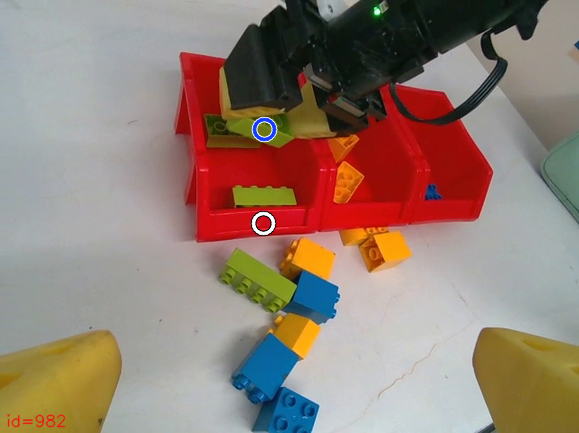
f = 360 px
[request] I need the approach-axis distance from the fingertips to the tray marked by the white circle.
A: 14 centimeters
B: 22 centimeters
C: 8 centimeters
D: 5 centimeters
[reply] B
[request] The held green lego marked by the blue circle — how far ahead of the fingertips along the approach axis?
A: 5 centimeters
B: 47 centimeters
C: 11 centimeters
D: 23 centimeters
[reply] D
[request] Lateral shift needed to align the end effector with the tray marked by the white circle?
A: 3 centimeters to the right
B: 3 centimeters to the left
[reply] B
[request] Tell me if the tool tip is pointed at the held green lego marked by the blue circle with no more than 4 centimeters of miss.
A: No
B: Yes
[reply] B
